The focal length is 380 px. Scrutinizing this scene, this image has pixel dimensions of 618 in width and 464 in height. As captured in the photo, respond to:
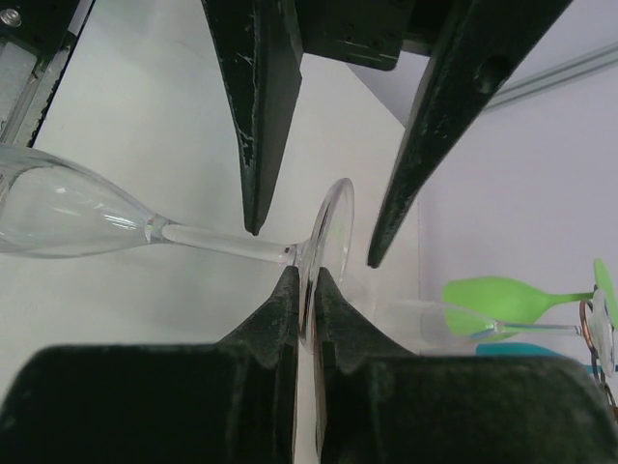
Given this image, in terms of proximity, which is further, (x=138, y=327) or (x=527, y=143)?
(x=527, y=143)

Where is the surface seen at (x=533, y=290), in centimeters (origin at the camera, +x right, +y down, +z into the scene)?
(25.4, 6.7, 43.0)

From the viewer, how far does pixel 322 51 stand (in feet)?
0.512

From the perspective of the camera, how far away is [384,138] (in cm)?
81.1

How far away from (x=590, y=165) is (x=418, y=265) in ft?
1.214

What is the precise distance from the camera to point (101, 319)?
1.080 ft

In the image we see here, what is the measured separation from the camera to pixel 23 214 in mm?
173

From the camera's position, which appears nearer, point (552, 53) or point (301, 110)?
point (301, 110)

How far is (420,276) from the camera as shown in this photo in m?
0.828

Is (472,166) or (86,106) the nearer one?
(86,106)

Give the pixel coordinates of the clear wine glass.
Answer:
(57, 213)

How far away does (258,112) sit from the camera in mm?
120

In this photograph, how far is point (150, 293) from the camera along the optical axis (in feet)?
1.201

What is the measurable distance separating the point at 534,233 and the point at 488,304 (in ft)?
1.198

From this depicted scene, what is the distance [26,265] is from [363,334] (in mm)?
318

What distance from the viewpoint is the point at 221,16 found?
0.103 m

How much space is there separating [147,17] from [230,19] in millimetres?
398

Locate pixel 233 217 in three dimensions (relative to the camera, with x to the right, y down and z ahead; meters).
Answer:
(-0.096, -0.018, 0.462)
